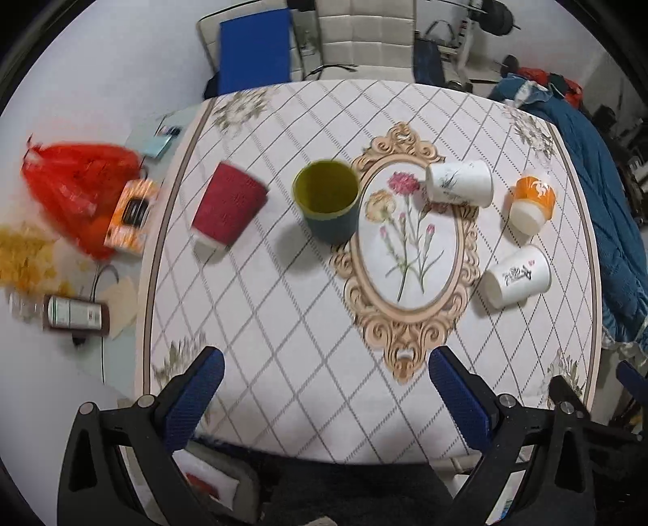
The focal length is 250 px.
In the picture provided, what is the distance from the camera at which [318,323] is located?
32.0 centimetres

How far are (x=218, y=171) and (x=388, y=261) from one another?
26.3cm

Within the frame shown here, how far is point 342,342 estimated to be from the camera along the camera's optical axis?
31.2cm

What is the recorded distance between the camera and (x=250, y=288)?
340mm

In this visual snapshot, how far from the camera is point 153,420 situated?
0.06 m

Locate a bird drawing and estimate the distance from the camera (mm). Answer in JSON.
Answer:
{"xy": [447, 182], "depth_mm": 284}

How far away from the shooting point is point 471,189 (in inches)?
10.89

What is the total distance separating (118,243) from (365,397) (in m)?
0.48

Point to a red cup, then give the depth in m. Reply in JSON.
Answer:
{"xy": [228, 204], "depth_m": 0.302}

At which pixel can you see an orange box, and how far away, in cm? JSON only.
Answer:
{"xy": [132, 217], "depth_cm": 33.9}

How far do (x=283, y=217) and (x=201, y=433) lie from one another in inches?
14.63

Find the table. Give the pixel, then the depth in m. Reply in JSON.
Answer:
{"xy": [284, 324], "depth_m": 0.325}

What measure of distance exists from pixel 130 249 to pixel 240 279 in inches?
9.14

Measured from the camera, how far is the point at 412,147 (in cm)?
35.8

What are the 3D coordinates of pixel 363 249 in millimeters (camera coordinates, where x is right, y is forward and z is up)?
(51, 333, 35)

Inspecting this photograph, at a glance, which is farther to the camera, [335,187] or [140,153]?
[140,153]

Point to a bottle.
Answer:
(75, 314)

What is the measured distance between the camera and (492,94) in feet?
3.27

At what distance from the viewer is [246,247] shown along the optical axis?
0.35 metres

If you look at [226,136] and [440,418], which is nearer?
[440,418]

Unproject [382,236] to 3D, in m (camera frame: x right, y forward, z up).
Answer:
(0.078, 0.333, 0.052)

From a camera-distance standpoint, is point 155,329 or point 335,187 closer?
point 335,187

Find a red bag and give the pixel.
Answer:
(77, 182)
